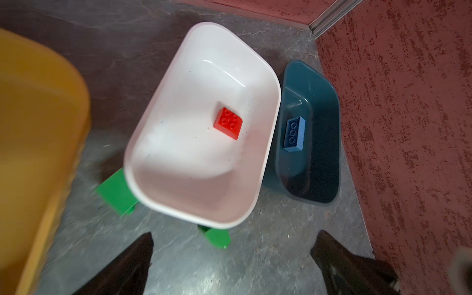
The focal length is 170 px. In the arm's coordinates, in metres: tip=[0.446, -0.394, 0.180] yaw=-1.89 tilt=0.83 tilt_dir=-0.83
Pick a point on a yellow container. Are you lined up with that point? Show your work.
Yellow container: pixel (45, 98)
Going straight down, the gripper lands at: (189, 217)
Error right in the image ≈ -0.152 m
Error up in the image ≈ 0.119 m
Image right, in the arm's axes = (cos(yaw), sin(yaw)) = (cos(-1.89), sin(-1.89)) = (-0.314, -0.949)
Image up, in the arm's axes = (-sin(yaw), cos(yaw)) = (0.949, -0.314)
Move = error right * image right + error up * image up = -0.152 * (-0.314, -0.949) + 0.119 * (0.949, -0.314) = (0.161, 0.107) m
New position = tip + move = (0.446, -0.394) + (0.161, 0.107) = (0.607, -0.287) m
Distance to move = sqrt(0.161^2 + 0.107^2) = 0.193 m
Lined up (within 0.02 m)? 0.193 >= 0.02, so no
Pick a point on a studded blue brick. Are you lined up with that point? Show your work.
Studded blue brick: pixel (295, 124)
Going straight down, the gripper lands at: (189, 217)
Error right in the image ≈ 0.216 m
Error up in the image ≈ 0.147 m
Image right, in the arm's axes = (cos(yaw), sin(yaw)) = (cos(-1.89), sin(-1.89)) = (-0.314, -0.949)
Image up, in the arm's axes = (-sin(yaw), cos(yaw)) = (0.949, -0.314)
Move = error right * image right + error up * image up = 0.216 * (-0.314, -0.949) + 0.147 * (0.949, -0.314) = (0.072, -0.251) m
New position = tip + move = (0.446, -0.394) + (0.072, -0.251) = (0.518, -0.645) m
Distance to move = sqrt(0.072^2 + (-0.251)^2) = 0.261 m
Lined up (within 0.02 m)? 0.261 >= 0.02, so no
